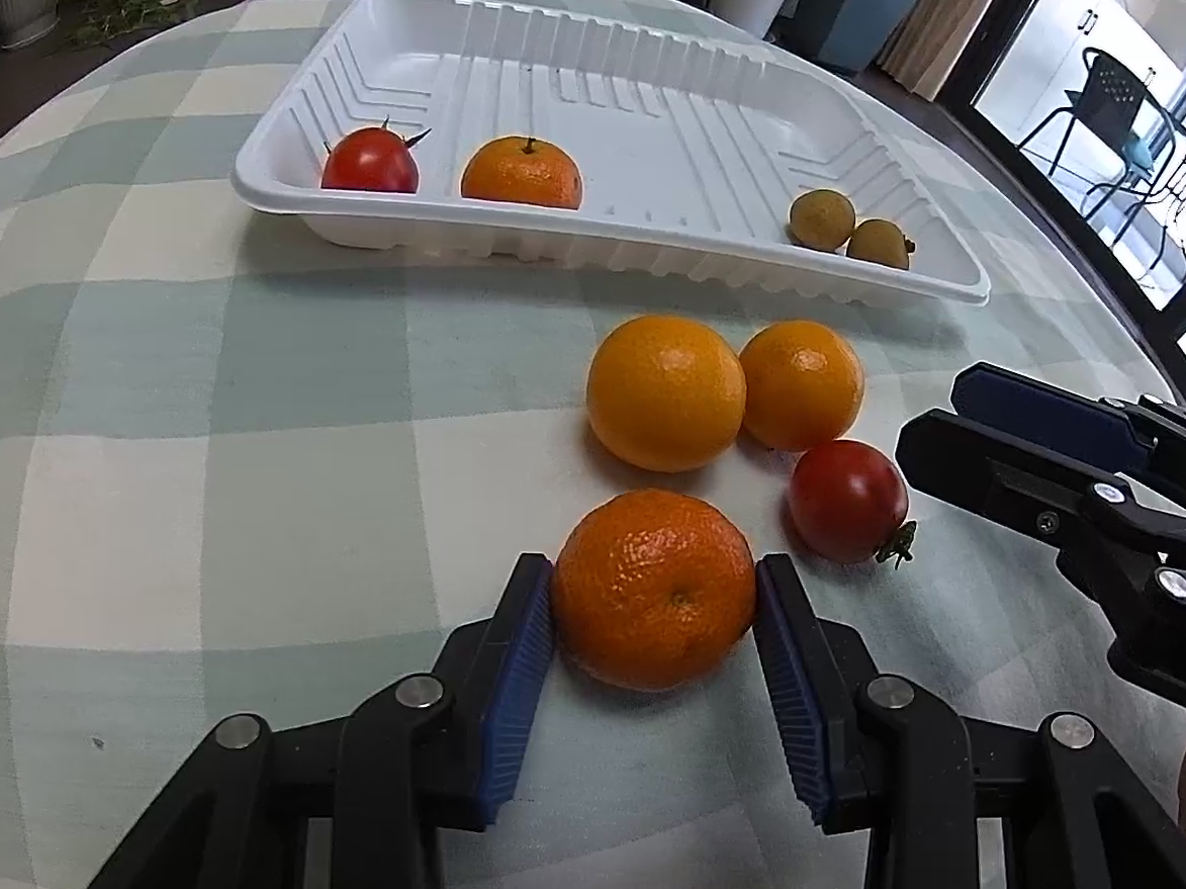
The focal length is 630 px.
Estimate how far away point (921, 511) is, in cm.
19.0
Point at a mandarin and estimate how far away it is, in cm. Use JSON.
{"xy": [655, 587], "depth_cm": 10.3}
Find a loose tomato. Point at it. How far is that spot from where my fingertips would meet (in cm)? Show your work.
Where the fingertips would meet: at (652, 580), depth ≈ 13.1 cm
Loose tomato: at (847, 501), depth ≈ 15.3 cm
Ahead = object depth - fingertip depth = 15.3 - 13.1 = 2.2 cm
Right of the fingertips ≈ 5.0 cm
Down from the fingertips ≈ -1.3 cm
Total distance = √(ahead² + right² + down²) = √(2.2² + 5.0² + (-1.3)²) = 5.6 cm
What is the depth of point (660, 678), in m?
0.109
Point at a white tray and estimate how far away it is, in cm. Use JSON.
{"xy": [673, 253], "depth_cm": 19.7}
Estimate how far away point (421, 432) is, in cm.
15.2
